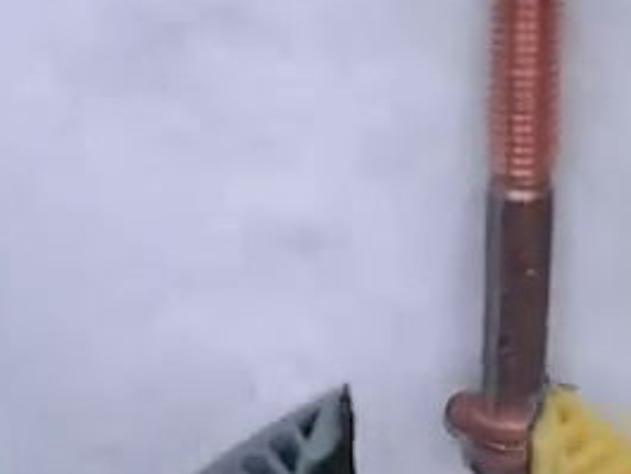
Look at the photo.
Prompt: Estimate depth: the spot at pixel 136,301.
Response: It's about 18.4 cm away.

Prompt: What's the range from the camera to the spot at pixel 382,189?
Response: It's 16.8 cm away.

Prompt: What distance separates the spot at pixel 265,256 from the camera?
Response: Its depth is about 17.7 cm.

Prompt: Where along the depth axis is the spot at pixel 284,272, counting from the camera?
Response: Roughly 17.7 cm from the viewpoint.

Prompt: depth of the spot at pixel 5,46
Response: Maybe 16.8 cm.

